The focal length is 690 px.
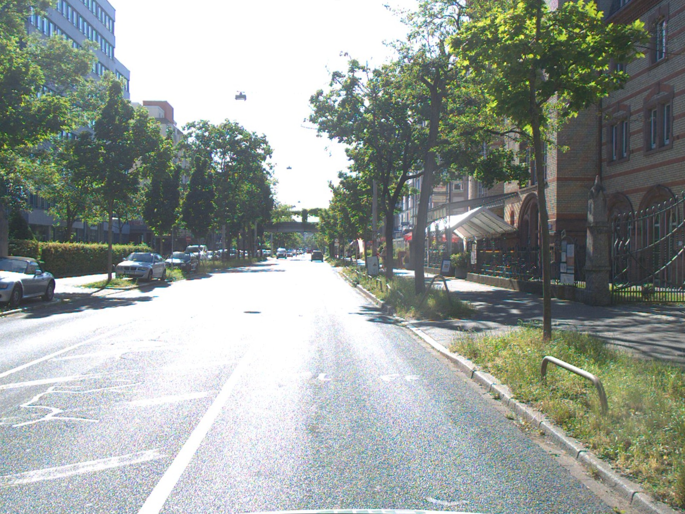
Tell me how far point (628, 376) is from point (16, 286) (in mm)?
17008

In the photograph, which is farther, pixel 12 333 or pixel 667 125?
pixel 667 125

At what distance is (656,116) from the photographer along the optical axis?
2686cm

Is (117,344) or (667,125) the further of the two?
(667,125)

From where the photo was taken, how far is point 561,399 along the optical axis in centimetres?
645

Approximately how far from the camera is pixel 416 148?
1068 inches

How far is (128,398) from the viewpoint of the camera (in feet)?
23.7

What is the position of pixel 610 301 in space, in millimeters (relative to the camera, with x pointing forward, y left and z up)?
(17373, -6705, -1064)

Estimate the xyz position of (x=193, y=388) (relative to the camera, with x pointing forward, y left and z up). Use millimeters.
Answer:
(7752, 1675, -1405)

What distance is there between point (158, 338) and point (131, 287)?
61.6 feet

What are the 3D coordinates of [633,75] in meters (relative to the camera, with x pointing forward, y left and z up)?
(10.74, -4.50, 2.68)

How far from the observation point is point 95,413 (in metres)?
6.50

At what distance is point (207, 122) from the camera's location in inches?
2878

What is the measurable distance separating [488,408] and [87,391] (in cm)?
429

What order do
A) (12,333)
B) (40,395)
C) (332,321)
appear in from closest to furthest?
(40,395)
(12,333)
(332,321)

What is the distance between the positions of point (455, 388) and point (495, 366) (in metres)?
1.06

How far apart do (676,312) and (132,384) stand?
1174 cm

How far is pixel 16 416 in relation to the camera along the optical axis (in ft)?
20.3

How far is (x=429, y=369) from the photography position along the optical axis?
9.37 metres

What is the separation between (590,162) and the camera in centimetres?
3170

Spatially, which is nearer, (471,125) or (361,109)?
(471,125)

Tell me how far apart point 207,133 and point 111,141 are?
41.3 meters

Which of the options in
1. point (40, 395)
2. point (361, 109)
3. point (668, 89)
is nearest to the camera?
point (40, 395)
